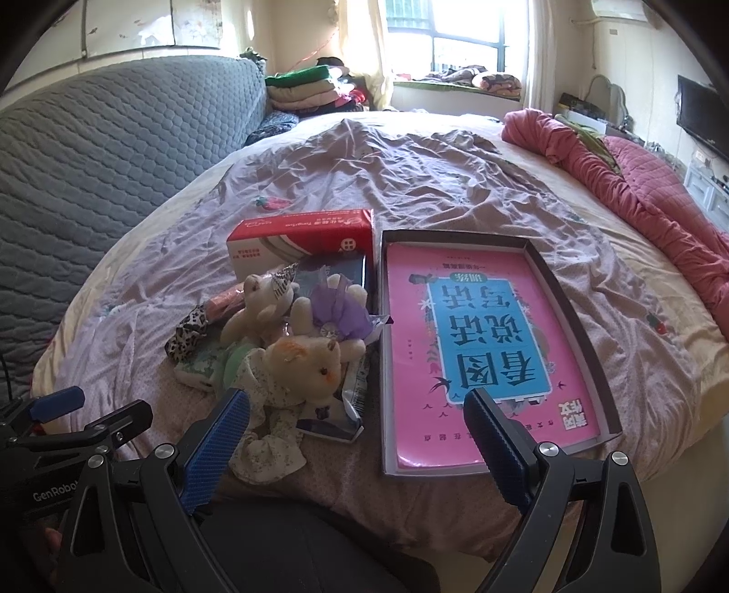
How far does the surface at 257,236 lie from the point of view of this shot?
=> 30.1 centimeters.
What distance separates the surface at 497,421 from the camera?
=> 8.1 centimeters.
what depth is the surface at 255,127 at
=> 123.3 centimeters.
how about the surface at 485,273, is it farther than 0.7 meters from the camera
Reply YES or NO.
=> NO.
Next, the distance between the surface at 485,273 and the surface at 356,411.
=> 25.1 centimeters.
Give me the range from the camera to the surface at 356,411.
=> 20.5 centimeters.
